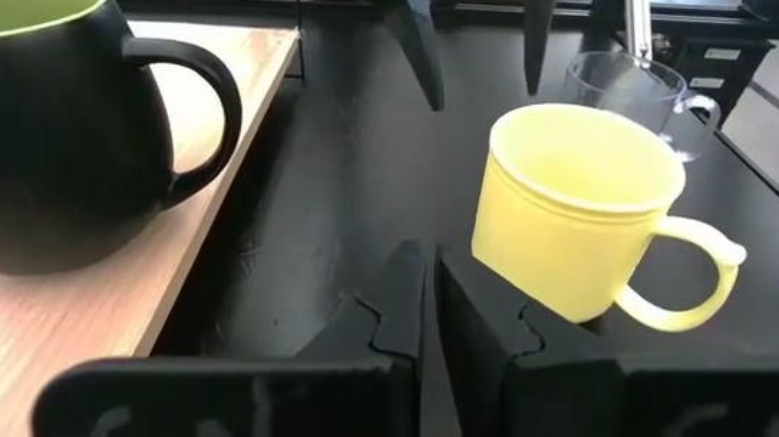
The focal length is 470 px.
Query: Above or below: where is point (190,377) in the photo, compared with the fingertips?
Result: Below
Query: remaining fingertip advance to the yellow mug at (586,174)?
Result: About 4.9 inches
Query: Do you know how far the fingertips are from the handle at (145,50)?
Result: About 5.9 inches
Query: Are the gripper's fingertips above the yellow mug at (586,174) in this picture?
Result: No
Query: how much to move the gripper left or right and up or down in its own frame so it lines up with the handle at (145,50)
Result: 4.2 inches to the left; 1.7 inches up
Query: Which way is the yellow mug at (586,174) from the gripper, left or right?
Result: Right
